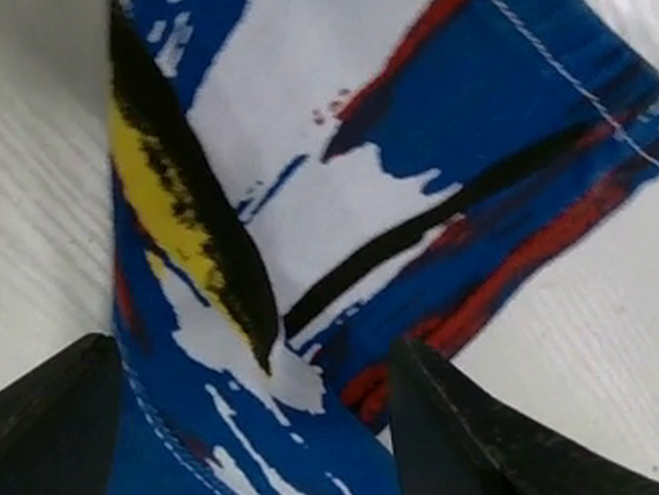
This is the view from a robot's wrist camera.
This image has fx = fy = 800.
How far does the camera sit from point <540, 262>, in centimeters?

About 21.7cm

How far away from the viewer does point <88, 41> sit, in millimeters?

About 159mm

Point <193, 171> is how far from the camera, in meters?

About 0.154m

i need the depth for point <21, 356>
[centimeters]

About 19.8cm

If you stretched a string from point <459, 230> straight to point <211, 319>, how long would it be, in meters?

About 0.071m

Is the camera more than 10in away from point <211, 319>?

No

